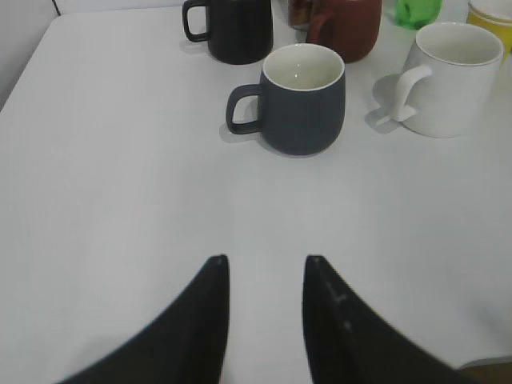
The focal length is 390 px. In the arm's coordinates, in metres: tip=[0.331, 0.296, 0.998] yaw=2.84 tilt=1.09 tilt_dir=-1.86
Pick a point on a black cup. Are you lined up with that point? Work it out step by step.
Black cup: pixel (303, 98)
Spot straight below the gripper: below the image
Offset right in the image: about 0.037 m
Offset up in the image: about 0.229 m
Image right, in the arm's axes = (cos(yaw), sin(yaw)) = (cos(2.84), sin(2.84)) = (-0.955, 0.297)
Image up, in the arm's axes = (-sin(yaw), cos(yaw)) = (-0.297, -0.955)
Move = offset right * image right + offset up * image up = 0.037 * (-0.955, 0.297) + 0.229 * (-0.297, -0.955) = (-0.103, -0.208) m
Target = tip + move = (0.331, 0.296) + (-0.103, -0.208) = (0.228, 0.088) m
Length of the move = sqrt((-0.103)^2 + (-0.208)^2) = 0.232 m
Lined up (within 0.02 m)? 0.232 >= 0.02, so no
